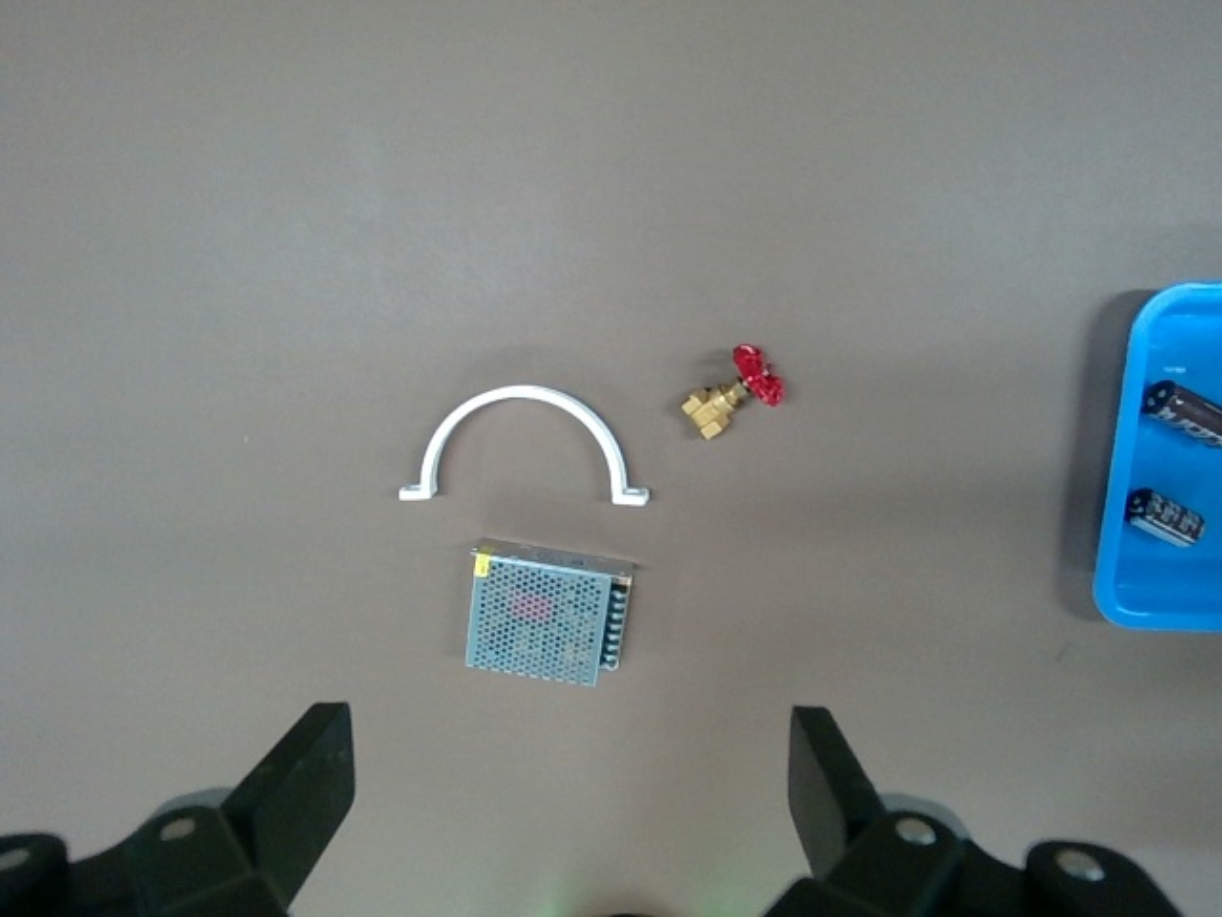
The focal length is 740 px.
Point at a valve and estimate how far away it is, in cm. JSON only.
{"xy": [711, 405], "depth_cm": 56.3}
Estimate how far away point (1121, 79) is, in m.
0.522
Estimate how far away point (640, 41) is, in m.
0.534
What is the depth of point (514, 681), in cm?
64.7
